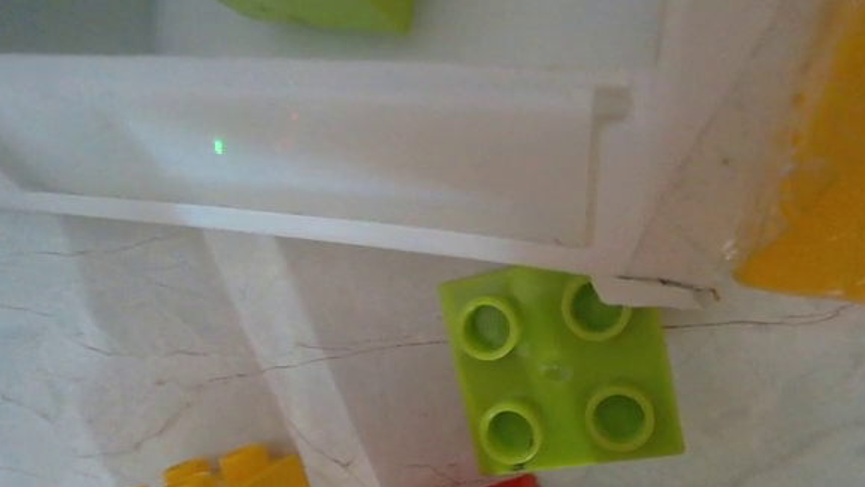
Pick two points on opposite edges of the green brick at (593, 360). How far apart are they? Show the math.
True span: about 3.1 cm
Edge pixels: (460, 385), (667, 347)
Apparent span = sqrt((667 - 460)^2 + (385 - 347)^2) = 210 px
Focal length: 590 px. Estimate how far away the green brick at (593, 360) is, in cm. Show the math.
Depth = focal length * true span / apparent span = 590 * 3.1 / 210 = 8.7 cm
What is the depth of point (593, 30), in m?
0.09
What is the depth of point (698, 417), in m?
0.10
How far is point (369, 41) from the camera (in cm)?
10.5
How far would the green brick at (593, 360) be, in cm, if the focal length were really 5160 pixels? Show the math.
Depth = focal length * true span / apparent span = 5160 * 3.1 / 210 = 76.2 cm
